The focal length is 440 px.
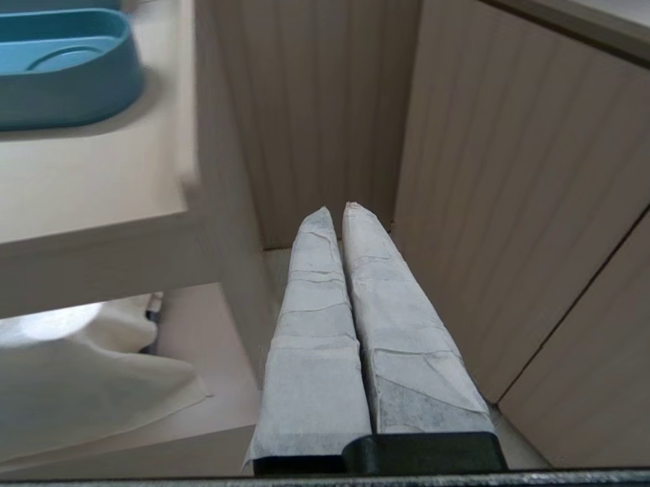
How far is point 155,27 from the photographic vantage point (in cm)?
48.7

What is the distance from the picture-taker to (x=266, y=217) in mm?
1224

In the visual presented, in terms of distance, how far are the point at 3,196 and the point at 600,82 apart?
59.4cm

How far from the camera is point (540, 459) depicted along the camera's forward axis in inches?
38.36

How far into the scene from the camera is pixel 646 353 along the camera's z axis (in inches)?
24.39

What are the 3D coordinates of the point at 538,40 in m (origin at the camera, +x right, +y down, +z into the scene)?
(0.254, -0.243, 0.530)

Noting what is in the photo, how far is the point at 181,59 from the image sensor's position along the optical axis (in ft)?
1.231

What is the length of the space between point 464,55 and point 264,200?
68.0 cm

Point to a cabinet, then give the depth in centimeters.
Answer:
(550, 237), 66.2 centimeters

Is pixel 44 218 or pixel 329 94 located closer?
pixel 44 218

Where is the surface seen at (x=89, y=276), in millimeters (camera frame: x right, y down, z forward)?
(-188, 26, 338)

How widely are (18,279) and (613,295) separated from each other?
70.2 centimetres

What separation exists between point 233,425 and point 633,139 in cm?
66.3

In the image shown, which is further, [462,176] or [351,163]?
[351,163]

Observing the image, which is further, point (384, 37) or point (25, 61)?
point (384, 37)

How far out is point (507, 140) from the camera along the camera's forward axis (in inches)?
25.23

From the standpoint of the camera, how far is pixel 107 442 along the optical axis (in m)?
0.677

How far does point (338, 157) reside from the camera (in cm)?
115.9
